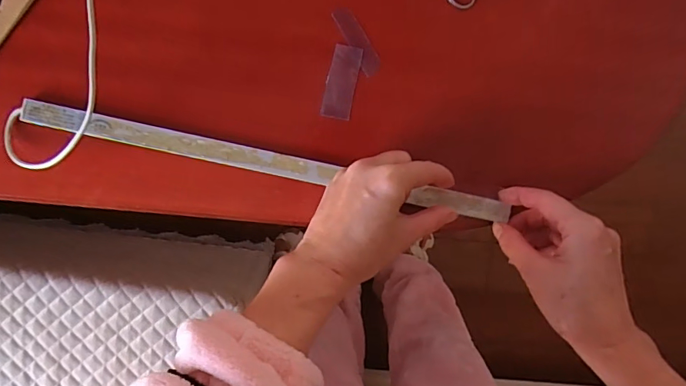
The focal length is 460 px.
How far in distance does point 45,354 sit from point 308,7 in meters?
0.620

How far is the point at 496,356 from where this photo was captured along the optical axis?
4.086ft

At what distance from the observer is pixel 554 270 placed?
322 mm

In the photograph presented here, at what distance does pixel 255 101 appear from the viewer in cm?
36.4

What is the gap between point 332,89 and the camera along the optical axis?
0.363 metres

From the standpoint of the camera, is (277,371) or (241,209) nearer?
(277,371)

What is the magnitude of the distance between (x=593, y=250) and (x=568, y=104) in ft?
0.425

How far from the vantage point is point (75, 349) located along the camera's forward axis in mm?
656

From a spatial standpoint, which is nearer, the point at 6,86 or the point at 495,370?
the point at 6,86

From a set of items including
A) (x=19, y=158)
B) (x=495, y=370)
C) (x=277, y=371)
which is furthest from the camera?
(x=495, y=370)

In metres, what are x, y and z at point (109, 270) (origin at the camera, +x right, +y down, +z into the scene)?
(-0.354, 0.117, 0.692)

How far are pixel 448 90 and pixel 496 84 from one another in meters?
0.039

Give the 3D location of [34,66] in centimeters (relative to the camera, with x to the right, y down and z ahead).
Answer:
(-23.5, -9.7, 34.9)

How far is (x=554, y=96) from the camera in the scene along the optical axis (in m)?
0.374

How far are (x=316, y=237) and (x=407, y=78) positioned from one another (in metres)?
0.152

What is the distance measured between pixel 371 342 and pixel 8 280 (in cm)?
69.4

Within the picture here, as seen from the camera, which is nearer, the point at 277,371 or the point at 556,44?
the point at 277,371

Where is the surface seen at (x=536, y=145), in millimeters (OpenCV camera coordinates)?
(162, -40, 382)

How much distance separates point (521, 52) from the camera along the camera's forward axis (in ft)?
1.201

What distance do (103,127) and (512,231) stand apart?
1.083 feet

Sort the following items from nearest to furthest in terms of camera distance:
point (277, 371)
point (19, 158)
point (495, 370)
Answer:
point (277, 371), point (19, 158), point (495, 370)

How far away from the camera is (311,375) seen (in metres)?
0.259

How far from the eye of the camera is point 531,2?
36.0 centimetres
